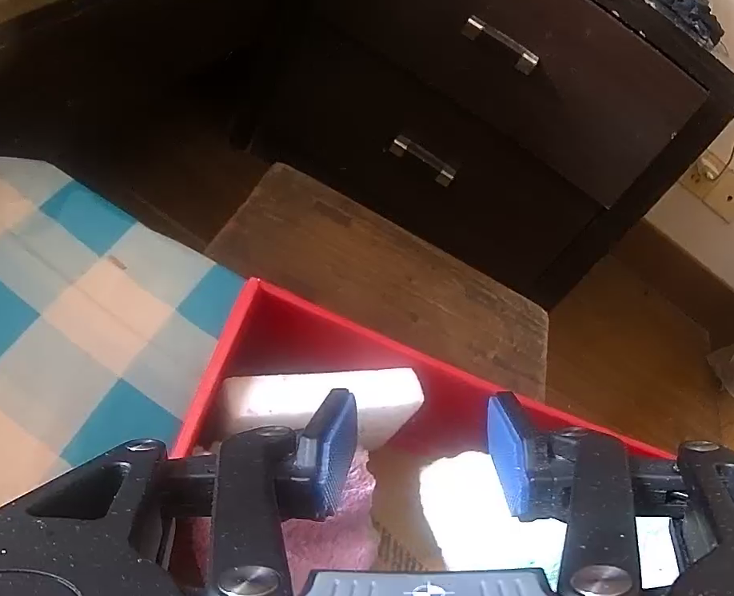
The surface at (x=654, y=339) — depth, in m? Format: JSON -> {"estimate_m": 1.046}
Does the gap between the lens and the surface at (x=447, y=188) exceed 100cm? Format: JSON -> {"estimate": false}
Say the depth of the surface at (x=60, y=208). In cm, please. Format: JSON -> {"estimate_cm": 33.2}
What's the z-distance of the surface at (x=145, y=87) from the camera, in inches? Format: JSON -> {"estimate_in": 21.5}
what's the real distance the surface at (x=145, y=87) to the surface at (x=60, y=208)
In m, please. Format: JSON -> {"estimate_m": 0.266}
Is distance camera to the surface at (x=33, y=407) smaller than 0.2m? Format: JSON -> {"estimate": false}
